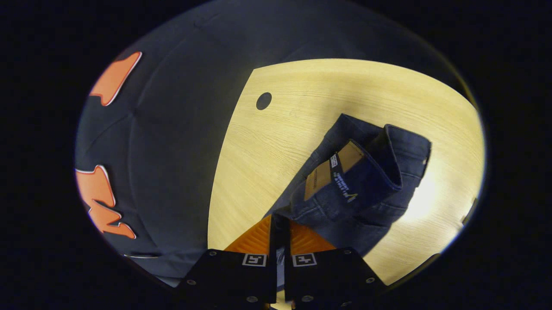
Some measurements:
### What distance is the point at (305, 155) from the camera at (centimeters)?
It's about 24.2 centimeters away.

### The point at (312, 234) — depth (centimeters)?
Maybe 9.3 centimeters.

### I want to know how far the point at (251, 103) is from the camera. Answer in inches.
Estimated at 14.9 inches.

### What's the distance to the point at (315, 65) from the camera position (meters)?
I'd say 0.244 meters.

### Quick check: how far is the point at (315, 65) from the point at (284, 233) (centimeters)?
It's about 35.9 centimeters.

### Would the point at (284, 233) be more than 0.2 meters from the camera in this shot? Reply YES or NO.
NO.

